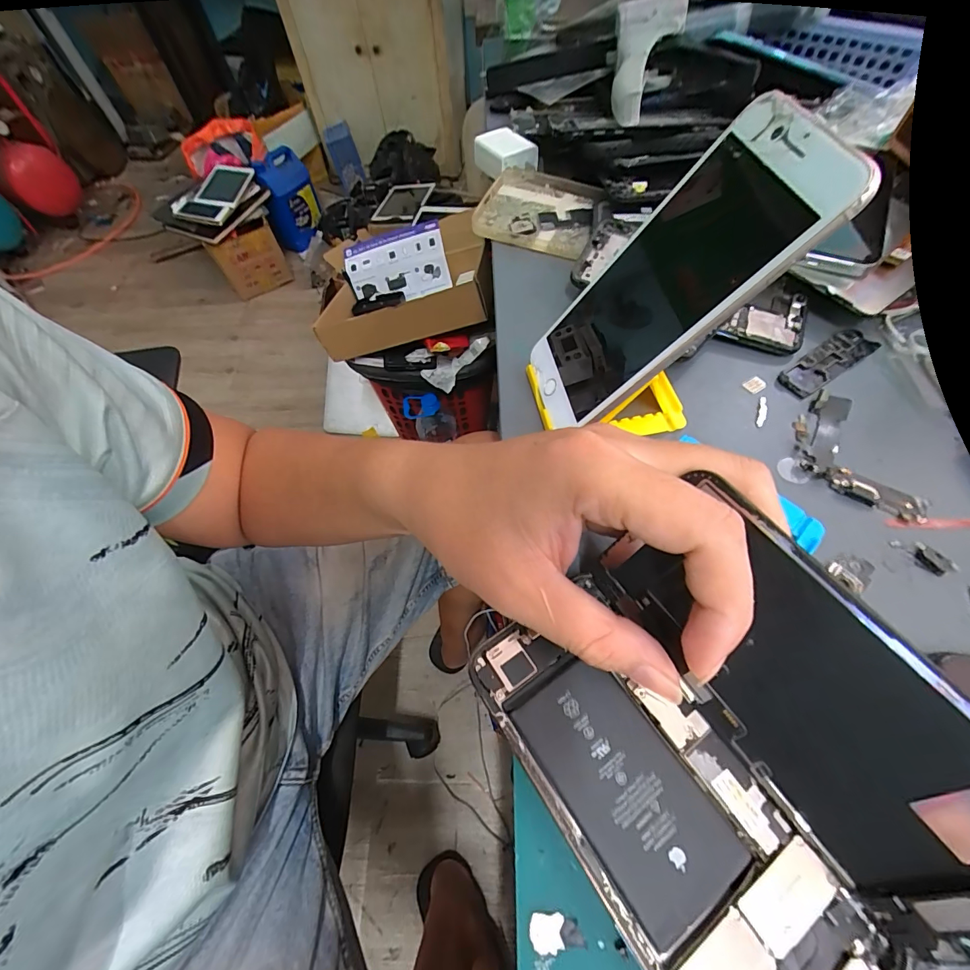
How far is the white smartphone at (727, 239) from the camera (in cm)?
20.3
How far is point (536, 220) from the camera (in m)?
0.349
